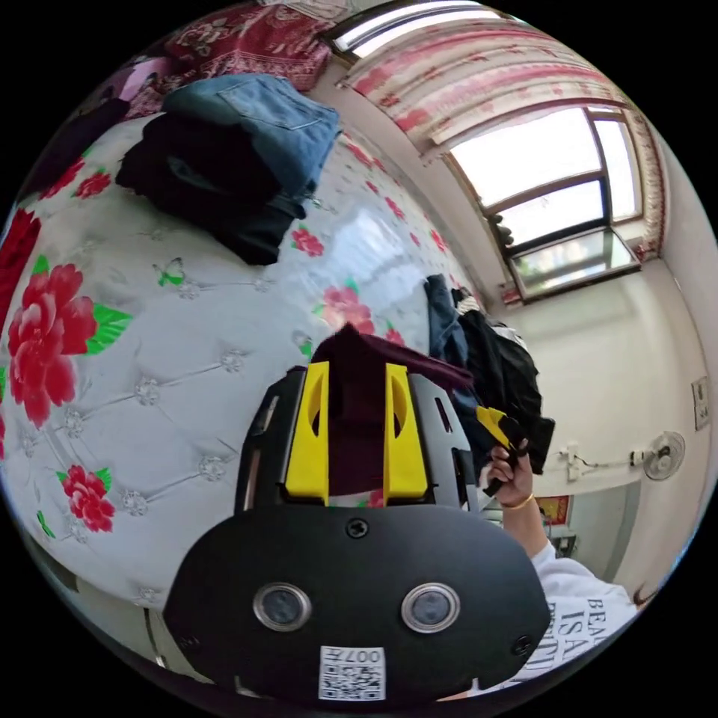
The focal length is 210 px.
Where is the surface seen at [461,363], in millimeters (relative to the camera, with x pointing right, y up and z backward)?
(344, 8, -671)

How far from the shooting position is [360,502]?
330mm

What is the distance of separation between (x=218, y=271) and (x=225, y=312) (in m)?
0.07

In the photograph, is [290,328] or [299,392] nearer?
[299,392]

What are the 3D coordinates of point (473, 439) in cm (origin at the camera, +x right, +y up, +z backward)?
(43.0, -28.4, -71.3)

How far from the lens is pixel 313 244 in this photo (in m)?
0.39

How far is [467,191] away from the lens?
1.08 meters

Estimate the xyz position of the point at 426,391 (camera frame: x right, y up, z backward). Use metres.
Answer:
(0.032, -0.013, -0.100)

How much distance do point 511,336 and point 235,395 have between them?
3.648 feet

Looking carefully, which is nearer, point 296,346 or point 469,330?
point 296,346

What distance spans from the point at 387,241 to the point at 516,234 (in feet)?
6.22

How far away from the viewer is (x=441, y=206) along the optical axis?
1238mm

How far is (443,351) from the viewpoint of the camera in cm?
66.0

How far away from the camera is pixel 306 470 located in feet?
0.22

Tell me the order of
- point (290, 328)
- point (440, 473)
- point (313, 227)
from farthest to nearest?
point (313, 227) → point (290, 328) → point (440, 473)

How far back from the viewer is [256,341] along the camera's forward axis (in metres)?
0.27

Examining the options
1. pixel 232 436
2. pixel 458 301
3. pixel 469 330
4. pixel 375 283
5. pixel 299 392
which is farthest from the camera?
pixel 458 301

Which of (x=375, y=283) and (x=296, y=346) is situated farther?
(x=375, y=283)

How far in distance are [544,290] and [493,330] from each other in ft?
4.28

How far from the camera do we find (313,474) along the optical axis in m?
0.07

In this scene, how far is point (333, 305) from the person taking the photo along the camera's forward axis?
0.39 m

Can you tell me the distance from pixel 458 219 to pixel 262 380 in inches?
70.44

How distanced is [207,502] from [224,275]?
0.30 metres
